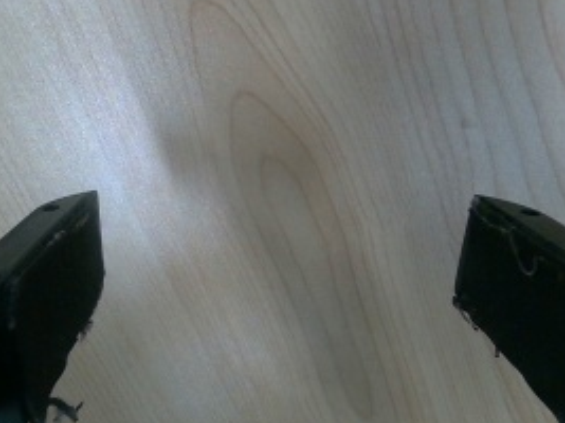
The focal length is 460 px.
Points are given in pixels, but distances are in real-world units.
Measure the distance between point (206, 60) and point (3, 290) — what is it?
0.316 ft

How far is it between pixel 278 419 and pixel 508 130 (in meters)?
0.127

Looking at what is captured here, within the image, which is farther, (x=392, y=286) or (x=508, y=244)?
(x=392, y=286)

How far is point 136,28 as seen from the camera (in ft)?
0.431

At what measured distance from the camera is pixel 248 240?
15.3 centimetres

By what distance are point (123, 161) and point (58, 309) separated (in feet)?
0.245

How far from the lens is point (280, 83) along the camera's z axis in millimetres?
140

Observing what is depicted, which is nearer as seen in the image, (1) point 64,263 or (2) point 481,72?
(1) point 64,263

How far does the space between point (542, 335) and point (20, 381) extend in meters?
0.083

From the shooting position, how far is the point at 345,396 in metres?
0.172

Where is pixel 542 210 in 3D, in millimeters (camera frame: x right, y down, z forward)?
(85, -1, 160)

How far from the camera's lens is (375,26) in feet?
0.454

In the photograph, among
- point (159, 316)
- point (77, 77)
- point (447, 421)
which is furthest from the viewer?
point (447, 421)

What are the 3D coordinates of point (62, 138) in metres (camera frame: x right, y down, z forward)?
(-0.069, -0.023, 0.138)

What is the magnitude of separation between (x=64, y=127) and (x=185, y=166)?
0.129ft

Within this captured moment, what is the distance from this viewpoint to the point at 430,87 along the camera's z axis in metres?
0.145

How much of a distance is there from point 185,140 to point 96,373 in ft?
0.296

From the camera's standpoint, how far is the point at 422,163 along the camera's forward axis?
15.2cm

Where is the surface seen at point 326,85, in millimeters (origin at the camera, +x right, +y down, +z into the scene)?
(13, -39, 142)

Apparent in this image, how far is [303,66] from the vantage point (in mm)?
140

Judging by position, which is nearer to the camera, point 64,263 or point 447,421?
point 64,263

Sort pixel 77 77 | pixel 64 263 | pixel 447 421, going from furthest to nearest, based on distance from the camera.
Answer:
1. pixel 447 421
2. pixel 77 77
3. pixel 64 263

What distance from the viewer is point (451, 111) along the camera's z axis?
0.148 meters
